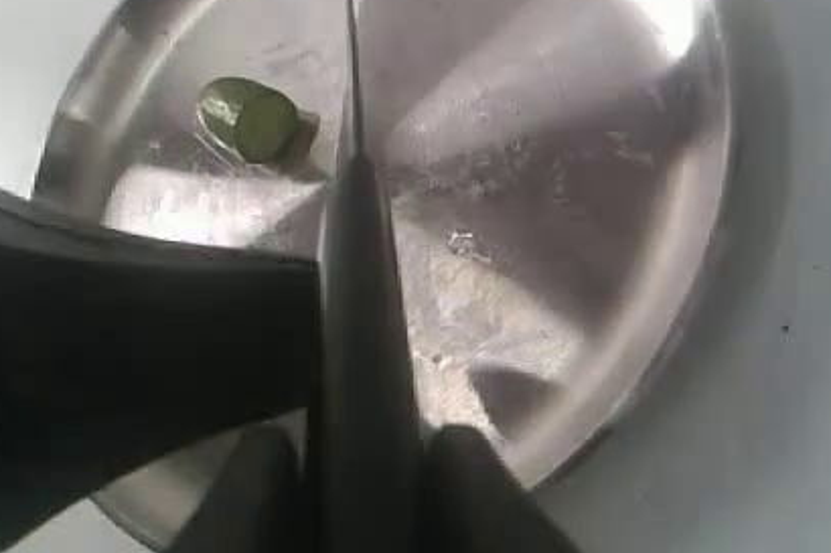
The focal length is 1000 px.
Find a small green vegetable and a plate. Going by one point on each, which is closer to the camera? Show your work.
Small green vegetable: at (252, 120), depth ≈ 33.9 cm
Plate: at (586, 112), depth ≈ 29.4 cm
Compare the depths: 29.4 < 33.9
Closer: plate
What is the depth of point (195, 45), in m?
0.391
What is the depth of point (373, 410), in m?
0.107
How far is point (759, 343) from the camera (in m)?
0.251
